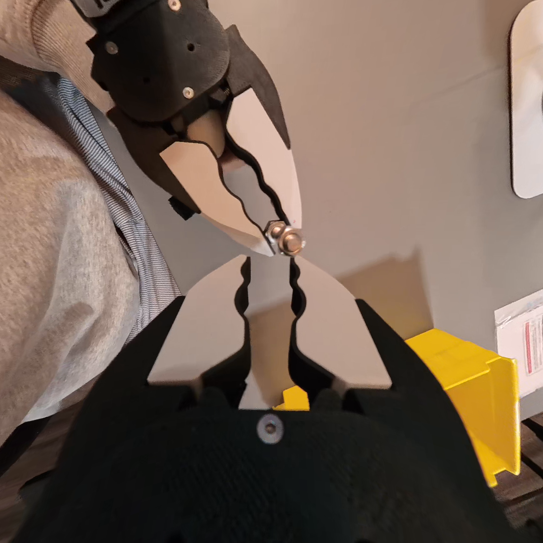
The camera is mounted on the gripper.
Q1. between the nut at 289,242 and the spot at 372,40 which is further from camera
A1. spot at 372,40

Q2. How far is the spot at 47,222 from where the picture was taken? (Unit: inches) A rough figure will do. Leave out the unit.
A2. 8

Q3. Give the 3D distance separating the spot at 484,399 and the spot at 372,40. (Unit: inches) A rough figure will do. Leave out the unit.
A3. 19

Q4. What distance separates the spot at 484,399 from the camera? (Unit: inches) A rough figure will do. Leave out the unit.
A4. 13

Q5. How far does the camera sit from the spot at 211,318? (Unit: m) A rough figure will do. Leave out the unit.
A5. 0.08

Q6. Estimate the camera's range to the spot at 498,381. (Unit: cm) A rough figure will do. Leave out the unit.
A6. 29

